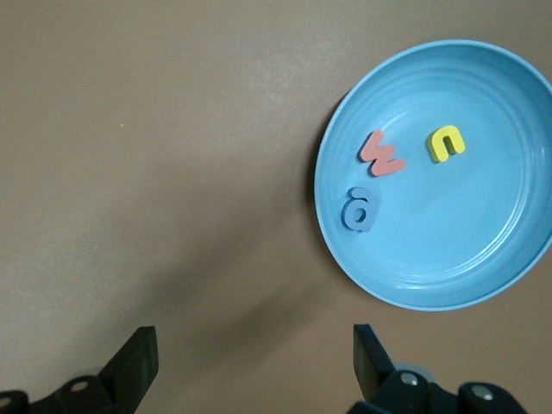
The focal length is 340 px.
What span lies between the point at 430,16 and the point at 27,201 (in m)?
0.327

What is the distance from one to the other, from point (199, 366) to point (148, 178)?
16.0cm

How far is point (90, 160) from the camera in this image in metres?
0.242

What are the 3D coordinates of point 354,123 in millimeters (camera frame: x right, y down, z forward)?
(56, -62, 244)

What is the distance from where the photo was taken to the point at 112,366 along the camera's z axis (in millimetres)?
115

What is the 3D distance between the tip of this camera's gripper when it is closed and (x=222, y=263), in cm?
10.6

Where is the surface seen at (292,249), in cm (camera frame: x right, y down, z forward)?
(1.2, 3.3, 26.5)

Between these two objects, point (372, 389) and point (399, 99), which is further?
point (399, 99)

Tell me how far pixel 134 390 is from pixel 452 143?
251 millimetres

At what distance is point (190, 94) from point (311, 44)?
0.095 m

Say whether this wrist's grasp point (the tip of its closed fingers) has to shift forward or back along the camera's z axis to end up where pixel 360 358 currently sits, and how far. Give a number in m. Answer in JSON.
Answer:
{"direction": "back", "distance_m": 0.028}

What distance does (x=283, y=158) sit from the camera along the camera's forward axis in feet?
0.829

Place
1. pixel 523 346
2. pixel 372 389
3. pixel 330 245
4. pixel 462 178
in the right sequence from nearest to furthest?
pixel 372 389 → pixel 330 245 → pixel 462 178 → pixel 523 346

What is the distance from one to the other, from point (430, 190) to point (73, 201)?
27.2cm

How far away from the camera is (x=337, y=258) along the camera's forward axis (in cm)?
24.2

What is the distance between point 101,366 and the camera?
10.65 inches

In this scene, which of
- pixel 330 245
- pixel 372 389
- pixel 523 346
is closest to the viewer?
pixel 372 389

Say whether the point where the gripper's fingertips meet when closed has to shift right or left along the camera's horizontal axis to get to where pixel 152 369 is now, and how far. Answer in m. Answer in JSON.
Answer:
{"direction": "left", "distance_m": 0.043}

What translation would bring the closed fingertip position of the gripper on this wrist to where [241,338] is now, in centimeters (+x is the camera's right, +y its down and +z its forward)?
(-1.9, 4.8, 11.2)

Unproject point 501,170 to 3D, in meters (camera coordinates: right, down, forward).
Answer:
(0.176, -0.030, 0.261)

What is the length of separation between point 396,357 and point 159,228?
22.8 centimetres

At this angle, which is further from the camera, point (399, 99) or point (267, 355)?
point (267, 355)

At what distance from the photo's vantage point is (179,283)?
0.263m

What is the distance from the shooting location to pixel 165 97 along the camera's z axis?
0.239m

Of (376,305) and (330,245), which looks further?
(376,305)

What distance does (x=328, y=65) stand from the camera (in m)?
0.244

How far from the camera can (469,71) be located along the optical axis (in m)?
0.241
